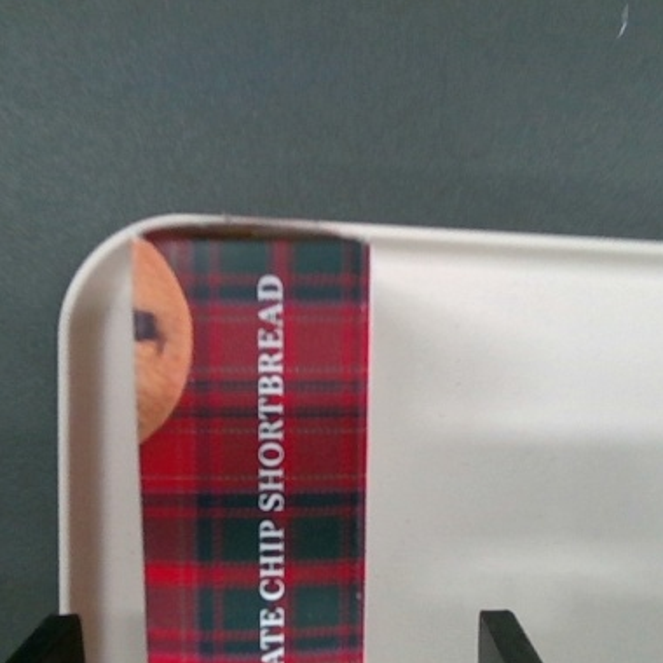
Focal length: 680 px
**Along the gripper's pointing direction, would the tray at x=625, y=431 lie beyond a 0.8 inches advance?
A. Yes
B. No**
A

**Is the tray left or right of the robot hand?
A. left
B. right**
B

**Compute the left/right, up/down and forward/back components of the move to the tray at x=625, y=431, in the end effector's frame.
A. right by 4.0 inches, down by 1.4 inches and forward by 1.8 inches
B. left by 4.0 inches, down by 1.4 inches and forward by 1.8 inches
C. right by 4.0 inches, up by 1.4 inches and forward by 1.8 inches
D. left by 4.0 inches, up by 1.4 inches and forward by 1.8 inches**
C

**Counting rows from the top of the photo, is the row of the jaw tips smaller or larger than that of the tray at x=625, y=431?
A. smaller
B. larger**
B

